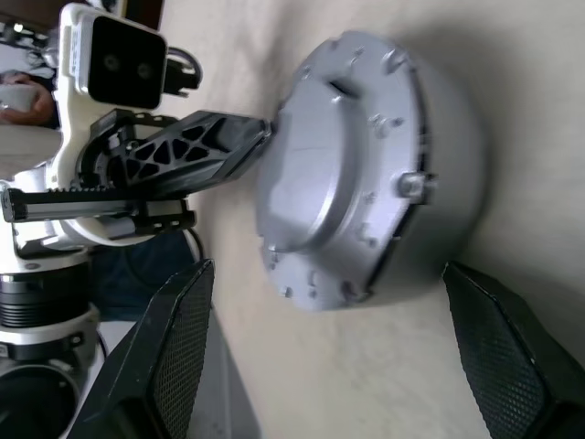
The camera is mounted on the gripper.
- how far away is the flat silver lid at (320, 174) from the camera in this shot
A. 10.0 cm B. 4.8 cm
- A.
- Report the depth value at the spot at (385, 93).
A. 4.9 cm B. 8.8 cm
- B.
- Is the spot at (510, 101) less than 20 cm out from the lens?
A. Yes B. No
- A.
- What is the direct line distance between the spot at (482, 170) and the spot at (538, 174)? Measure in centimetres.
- 1.2 cm.
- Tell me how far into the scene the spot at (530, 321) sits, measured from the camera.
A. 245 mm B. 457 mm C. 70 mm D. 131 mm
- C.
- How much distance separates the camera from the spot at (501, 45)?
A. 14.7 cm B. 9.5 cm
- B.
